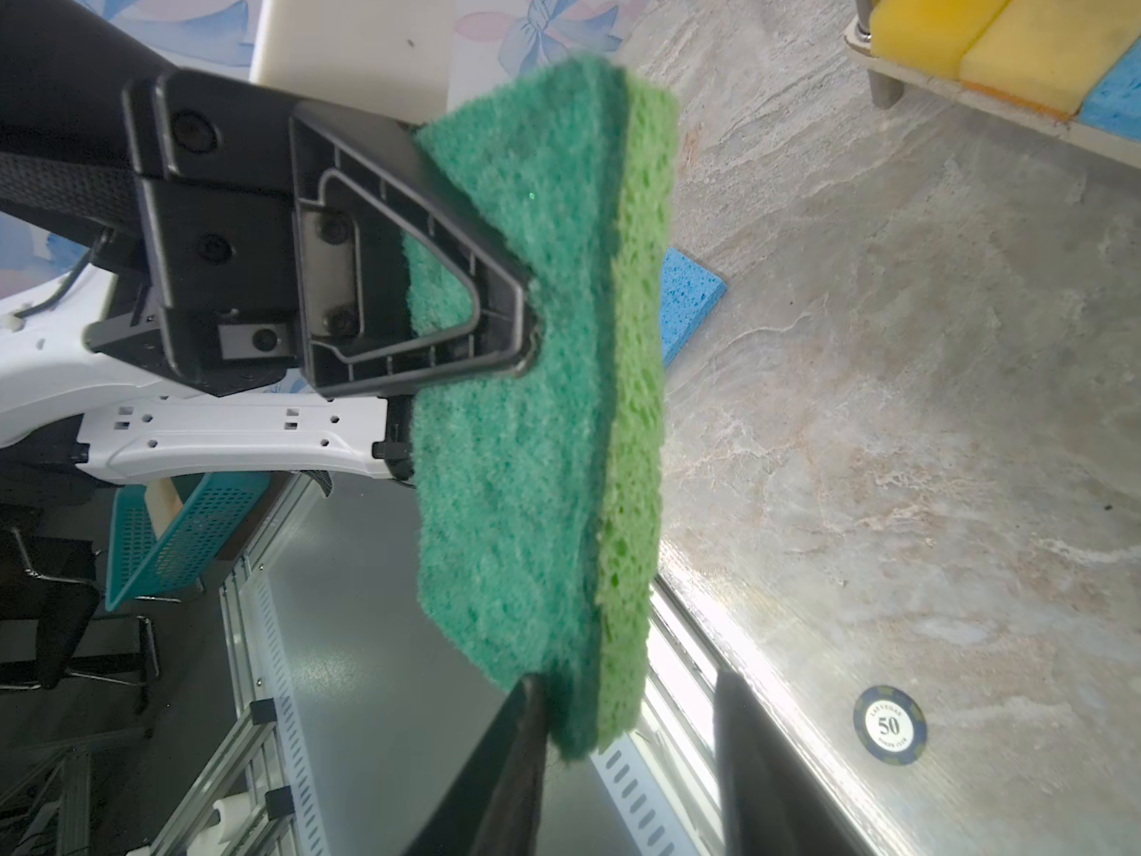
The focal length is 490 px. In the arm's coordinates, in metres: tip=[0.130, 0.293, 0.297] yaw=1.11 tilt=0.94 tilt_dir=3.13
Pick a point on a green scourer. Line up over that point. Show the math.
Green scourer: at (537, 449)
Going straight down, the gripper lands at: (623, 699)
Gap right in the image ≈ -0.004 m
Gap up in the image ≈ 0.042 m
Image right, in the arm's axes = (cos(yaw), sin(yaw)) = (cos(1.11), sin(1.11)) = (0.445, 0.896)
Image up, in the arm's axes = (-sin(yaw), cos(yaw)) = (-0.896, 0.445)
Move = gap right × image right + gap up × image up = -0.004 × (0.445, 0.896) + 0.042 × (-0.896, 0.445) = (-0.039, 0.015) m
Target = tip + move = (0.130, 0.293) + (-0.039, 0.015) = (0.091, 0.308) m
Distance to move = √((-0.039)² + 0.015²) = 0.042 m
Lined up already (within 0.02 m)? 0.042 ≥ 0.02, so no
